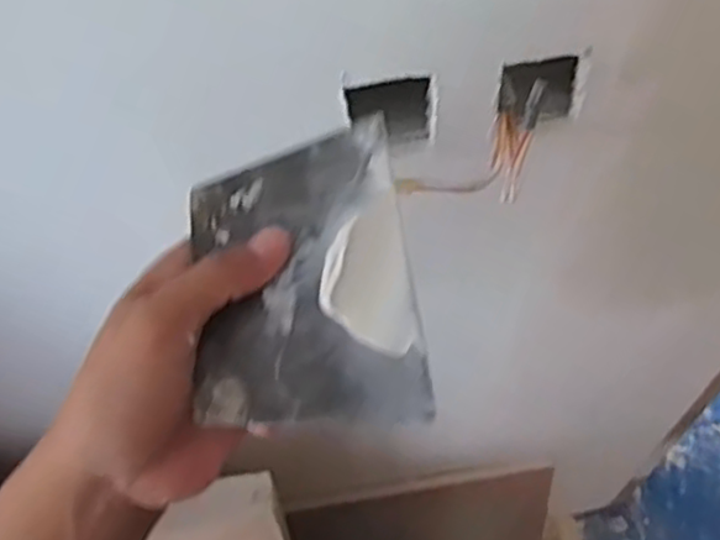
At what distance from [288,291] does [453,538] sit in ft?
3.086

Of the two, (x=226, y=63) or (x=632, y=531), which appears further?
(x=632, y=531)

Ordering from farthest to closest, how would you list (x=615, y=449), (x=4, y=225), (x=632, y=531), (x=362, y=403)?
(x=632, y=531)
(x=615, y=449)
(x=4, y=225)
(x=362, y=403)

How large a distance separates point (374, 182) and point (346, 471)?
2.735ft

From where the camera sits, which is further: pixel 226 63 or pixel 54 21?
pixel 226 63

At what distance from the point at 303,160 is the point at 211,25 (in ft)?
1.415

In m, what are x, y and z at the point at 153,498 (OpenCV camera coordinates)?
(-0.087, 0.096, 0.353)

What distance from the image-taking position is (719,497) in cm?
157.8

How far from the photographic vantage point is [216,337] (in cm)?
34.2

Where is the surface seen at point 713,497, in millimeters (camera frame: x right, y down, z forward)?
(665, 428, 1579)

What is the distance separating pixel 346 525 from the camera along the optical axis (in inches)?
45.84

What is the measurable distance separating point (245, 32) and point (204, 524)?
0.477 metres

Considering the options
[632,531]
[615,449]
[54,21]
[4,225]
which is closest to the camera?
[54,21]

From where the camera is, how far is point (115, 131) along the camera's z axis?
0.747 m

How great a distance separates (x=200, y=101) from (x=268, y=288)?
0.479 m

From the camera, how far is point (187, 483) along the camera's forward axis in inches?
13.87

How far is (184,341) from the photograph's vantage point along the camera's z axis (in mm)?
328

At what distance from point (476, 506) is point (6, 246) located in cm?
75.2

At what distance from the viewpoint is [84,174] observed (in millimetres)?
747

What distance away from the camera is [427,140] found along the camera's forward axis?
55.9cm

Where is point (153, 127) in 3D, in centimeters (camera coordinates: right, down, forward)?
(-19.2, -13.2, 77.0)

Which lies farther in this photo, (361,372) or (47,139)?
(47,139)

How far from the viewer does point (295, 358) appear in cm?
33.0
